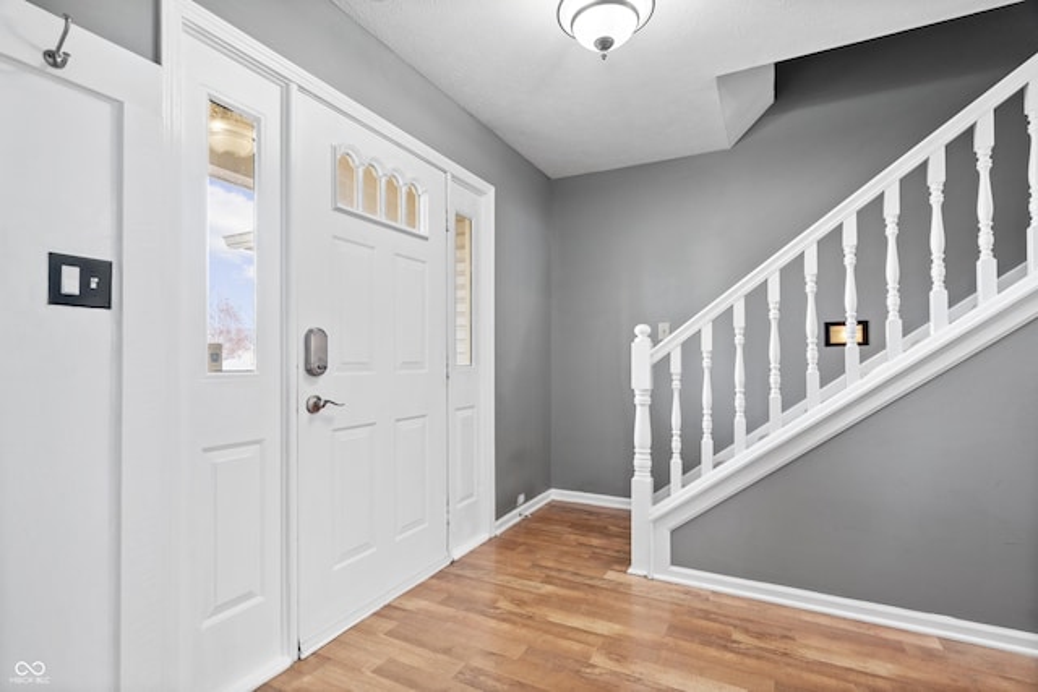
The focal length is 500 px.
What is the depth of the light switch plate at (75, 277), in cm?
121.5
